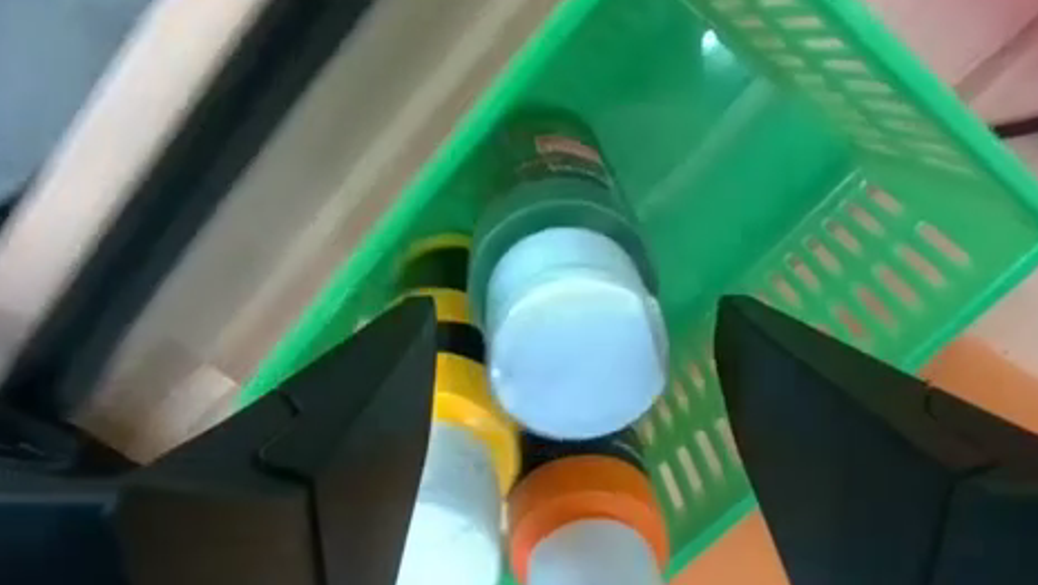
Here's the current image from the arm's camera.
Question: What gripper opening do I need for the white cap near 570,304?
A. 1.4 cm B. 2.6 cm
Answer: B. 2.6 cm

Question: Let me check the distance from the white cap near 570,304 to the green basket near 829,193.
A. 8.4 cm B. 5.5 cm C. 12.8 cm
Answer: C. 12.8 cm

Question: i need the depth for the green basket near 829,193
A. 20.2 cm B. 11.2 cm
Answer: A. 20.2 cm

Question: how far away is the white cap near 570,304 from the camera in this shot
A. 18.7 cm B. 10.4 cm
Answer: B. 10.4 cm

